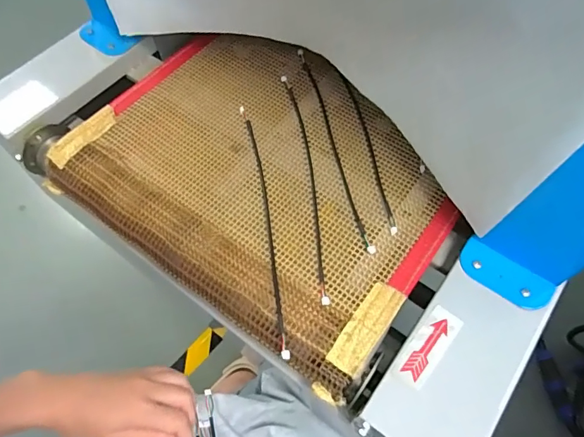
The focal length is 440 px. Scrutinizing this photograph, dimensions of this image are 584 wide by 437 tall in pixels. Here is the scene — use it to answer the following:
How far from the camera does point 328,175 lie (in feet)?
1.507

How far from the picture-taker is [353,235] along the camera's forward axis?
42.1cm

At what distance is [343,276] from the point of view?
15.70 inches

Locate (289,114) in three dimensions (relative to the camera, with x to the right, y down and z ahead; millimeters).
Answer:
(-3, -120, 504)

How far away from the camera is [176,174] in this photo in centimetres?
46.0

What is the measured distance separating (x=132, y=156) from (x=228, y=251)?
0.159m

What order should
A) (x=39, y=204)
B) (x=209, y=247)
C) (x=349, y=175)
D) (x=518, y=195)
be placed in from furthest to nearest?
1. (x=39, y=204)
2. (x=349, y=175)
3. (x=209, y=247)
4. (x=518, y=195)

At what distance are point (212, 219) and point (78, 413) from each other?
0.649 ft

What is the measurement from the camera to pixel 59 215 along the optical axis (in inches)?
93.62

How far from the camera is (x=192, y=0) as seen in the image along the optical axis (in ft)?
1.488

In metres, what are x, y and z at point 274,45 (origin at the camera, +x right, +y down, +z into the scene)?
(-0.021, -0.217, 0.547)

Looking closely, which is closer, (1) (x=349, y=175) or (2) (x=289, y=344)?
(2) (x=289, y=344)

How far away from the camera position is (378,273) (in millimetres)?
399

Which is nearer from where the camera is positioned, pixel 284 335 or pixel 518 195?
pixel 518 195

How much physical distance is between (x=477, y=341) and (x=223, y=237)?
241mm

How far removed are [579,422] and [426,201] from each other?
787 mm

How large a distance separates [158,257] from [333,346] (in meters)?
0.188

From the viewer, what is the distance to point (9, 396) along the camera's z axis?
1.125 feet

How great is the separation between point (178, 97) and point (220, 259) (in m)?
0.219

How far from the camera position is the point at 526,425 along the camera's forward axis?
943mm

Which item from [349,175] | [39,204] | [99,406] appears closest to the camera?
[99,406]

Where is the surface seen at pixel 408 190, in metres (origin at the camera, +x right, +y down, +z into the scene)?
(0.119, -0.029, 0.446)

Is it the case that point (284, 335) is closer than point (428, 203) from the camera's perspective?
Yes
